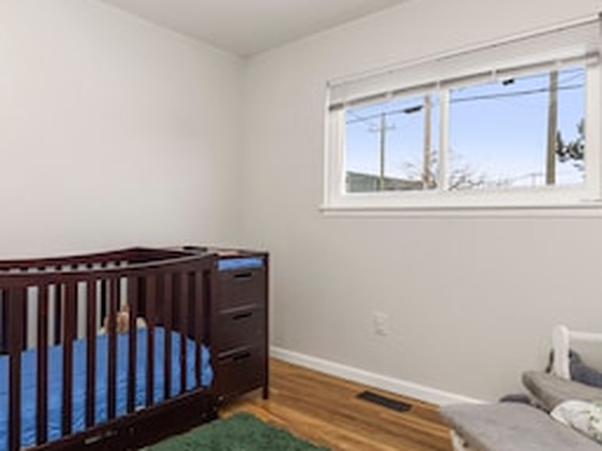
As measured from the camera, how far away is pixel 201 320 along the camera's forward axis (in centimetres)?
227

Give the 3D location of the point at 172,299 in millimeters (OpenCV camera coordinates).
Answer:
(-637, 348, 2120)

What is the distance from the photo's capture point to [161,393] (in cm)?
203

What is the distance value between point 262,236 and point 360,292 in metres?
0.87

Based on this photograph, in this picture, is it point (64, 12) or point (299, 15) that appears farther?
point (299, 15)

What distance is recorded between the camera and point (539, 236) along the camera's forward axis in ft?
8.22

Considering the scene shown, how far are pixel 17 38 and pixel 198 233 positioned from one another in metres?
1.63

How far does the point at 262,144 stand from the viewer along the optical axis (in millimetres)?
3480

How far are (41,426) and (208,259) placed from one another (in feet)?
3.39

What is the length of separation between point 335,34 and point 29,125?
1946mm

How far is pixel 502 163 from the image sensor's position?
269 cm

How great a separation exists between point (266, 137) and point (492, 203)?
156 centimetres

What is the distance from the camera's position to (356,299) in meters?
3.03

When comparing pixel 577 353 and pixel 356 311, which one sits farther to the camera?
pixel 356 311

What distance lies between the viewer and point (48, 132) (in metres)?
2.31

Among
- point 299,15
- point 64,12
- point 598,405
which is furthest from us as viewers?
point 299,15

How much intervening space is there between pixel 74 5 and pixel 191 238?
5.21 feet

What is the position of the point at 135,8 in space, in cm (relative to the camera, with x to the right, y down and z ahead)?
(-103, -128, 267)

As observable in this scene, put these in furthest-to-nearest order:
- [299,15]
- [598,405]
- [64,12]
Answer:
[299,15]
[64,12]
[598,405]

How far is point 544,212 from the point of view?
249 cm

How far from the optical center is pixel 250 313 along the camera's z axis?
2572 millimetres

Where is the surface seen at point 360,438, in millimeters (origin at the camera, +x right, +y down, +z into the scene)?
(222, 987, 2264)

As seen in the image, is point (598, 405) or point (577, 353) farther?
point (577, 353)
